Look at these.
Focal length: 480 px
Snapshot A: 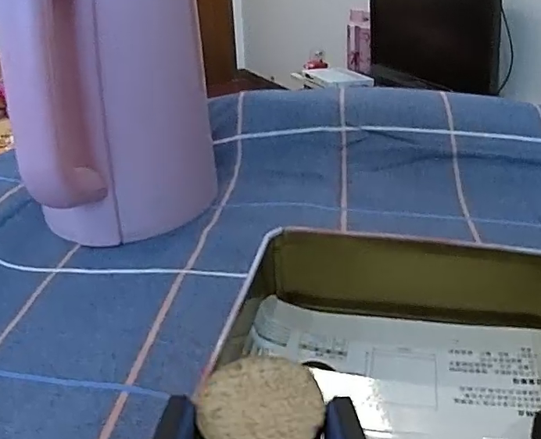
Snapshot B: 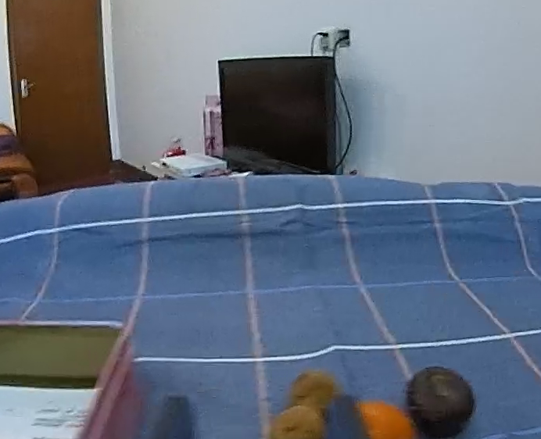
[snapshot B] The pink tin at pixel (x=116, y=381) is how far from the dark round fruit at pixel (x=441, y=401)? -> That's roughly 159mm.
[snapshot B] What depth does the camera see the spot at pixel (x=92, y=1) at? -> 3882mm, roughly.
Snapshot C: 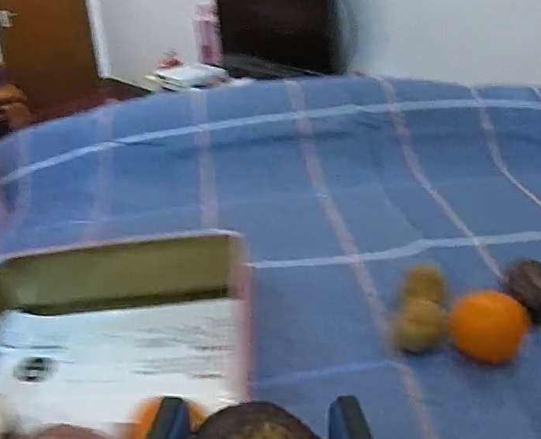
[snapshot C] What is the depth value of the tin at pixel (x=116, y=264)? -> That's 254mm.
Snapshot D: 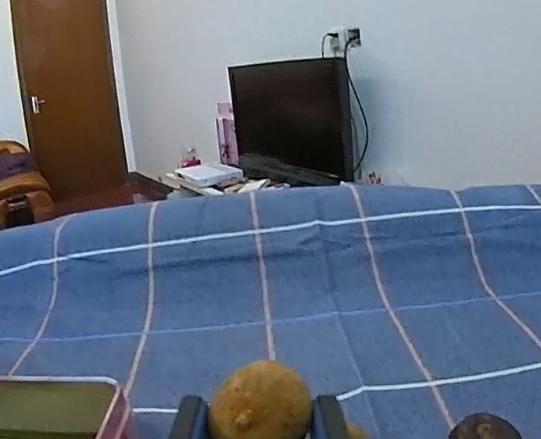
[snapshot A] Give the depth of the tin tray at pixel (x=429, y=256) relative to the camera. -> Estimated at 210mm.
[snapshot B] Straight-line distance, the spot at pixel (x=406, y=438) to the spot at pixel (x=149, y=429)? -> My estimate is 130mm.
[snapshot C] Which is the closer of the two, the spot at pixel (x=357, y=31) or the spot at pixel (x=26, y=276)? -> The spot at pixel (x=26, y=276).
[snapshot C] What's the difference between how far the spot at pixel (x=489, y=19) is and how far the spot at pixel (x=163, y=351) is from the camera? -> 970mm farther.
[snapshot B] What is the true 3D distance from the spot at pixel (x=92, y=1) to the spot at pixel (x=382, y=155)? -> About 3499mm, straight-line.
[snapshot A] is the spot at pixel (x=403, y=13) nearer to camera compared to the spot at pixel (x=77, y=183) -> no
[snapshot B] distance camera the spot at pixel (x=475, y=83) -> Maybe 1280mm.
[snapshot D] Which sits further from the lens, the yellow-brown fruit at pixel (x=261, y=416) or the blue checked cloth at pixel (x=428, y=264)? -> The blue checked cloth.
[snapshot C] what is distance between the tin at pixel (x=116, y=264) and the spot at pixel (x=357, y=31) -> It comes to 1632mm.
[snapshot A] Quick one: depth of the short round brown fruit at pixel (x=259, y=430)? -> The camera is 105mm from the short round brown fruit at pixel (x=259, y=430).
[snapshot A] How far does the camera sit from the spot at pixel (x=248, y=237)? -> 305mm.
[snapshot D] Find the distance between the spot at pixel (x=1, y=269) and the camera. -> 396mm, roughly.
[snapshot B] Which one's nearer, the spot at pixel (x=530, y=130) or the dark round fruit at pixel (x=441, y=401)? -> The dark round fruit at pixel (x=441, y=401) is closer.
